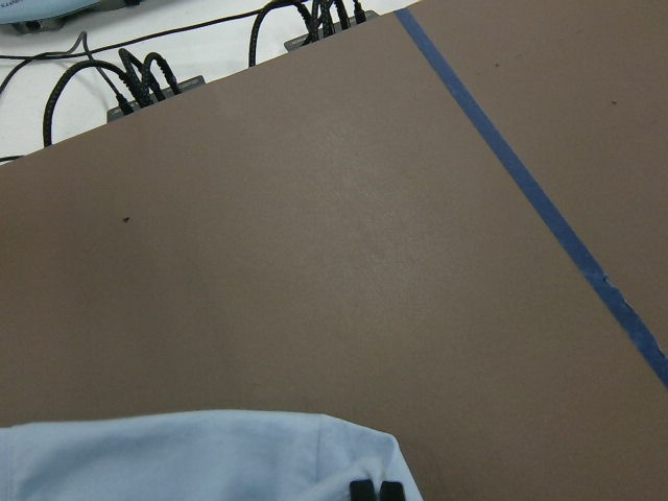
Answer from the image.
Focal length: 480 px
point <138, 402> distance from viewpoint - 9 in
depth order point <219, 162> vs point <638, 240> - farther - point <219, 162>
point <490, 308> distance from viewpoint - 9 in
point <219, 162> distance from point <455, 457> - 8 in
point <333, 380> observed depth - 9 in
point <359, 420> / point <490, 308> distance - 3 in
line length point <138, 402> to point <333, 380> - 4 in
